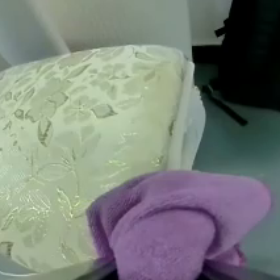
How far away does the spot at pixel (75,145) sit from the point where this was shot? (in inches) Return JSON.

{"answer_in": 6.0}

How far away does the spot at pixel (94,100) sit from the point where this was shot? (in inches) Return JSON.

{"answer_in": 6.9}

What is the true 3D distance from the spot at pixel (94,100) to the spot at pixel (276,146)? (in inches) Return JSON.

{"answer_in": 22.6}

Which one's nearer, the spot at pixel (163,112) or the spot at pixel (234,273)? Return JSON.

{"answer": "spot at pixel (234,273)"}

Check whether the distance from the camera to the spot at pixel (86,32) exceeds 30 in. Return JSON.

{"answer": false}

